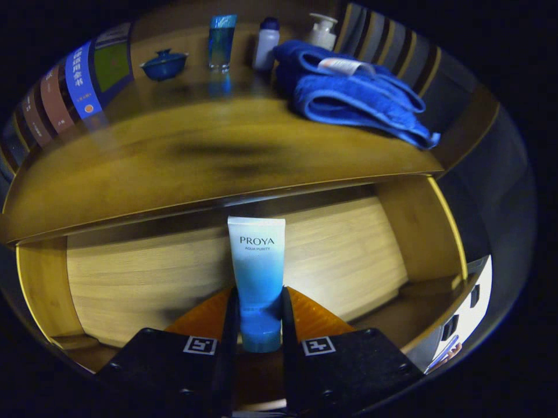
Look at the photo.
- Depth estimate for the countertop at pixel (165, 157), please. (in cm)
- 10.3cm
- Depth estimate for the folded blue towel at pixel (351, 92), please. (in cm)
- 11.2cm
- Depth estimate for point (209, 189), please. (in cm)
- 9.8cm
- Depth estimate for the open drawer at pixel (131, 278), please. (in cm)
- 15.0cm
- Depth estimate for point (302, 284), please. (in cm)
- 18.9cm
- Depth estimate for point (225, 239), please. (in cm)
- 19.1cm
